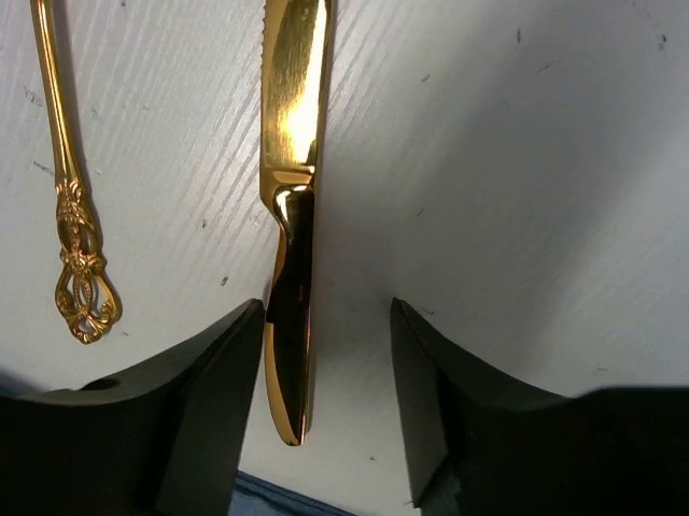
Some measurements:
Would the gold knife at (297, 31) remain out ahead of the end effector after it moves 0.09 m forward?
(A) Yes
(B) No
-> (B) No
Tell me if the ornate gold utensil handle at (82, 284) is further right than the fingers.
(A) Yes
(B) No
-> (B) No
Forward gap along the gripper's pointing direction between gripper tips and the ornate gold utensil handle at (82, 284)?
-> 0.011 m
